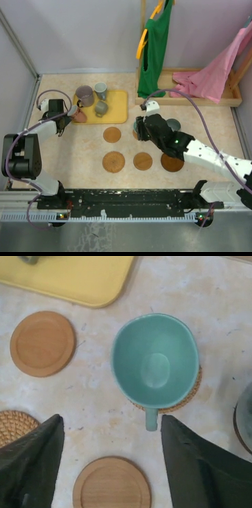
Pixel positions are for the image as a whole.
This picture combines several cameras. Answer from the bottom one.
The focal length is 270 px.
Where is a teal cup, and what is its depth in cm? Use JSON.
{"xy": [154, 363], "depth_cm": 31.8}
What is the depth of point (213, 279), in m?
0.342
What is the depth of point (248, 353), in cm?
31.7
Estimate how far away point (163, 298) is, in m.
0.346
